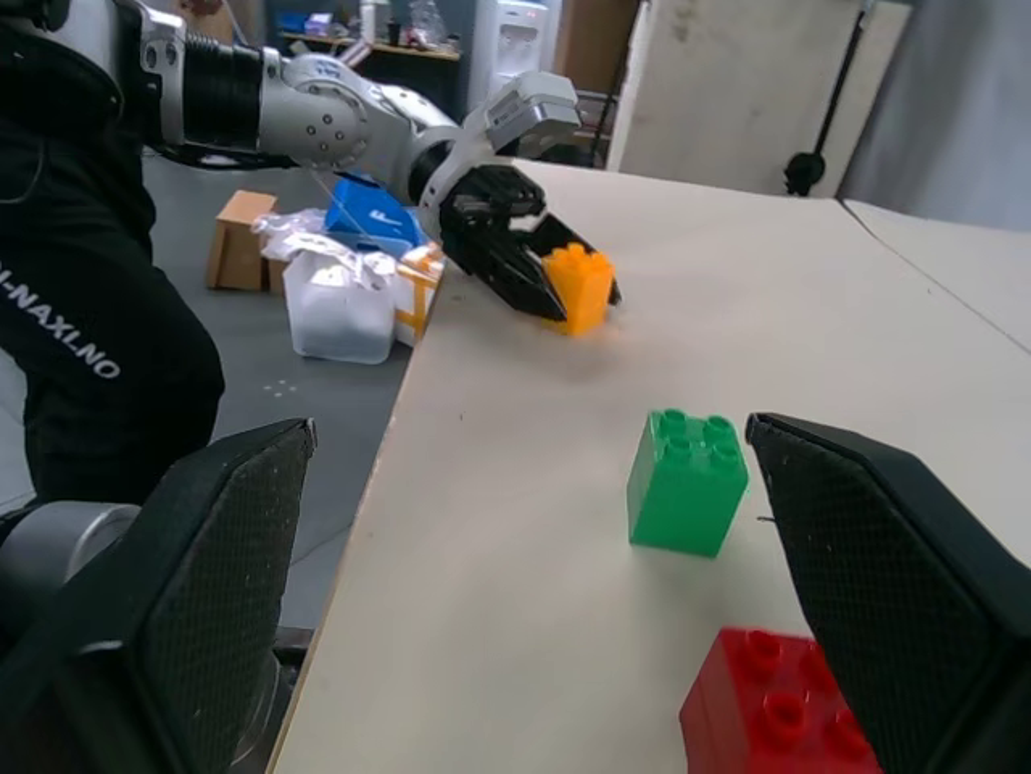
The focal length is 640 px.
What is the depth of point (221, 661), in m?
0.067
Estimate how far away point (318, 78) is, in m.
0.350
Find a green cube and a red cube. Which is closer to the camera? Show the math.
Green cube: at (690, 482), depth ≈ 21.0 cm
Red cube: at (772, 710), depth ≈ 13.4 cm
Depths: 13.4 < 21.0
Closer: red cube
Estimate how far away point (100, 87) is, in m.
0.295
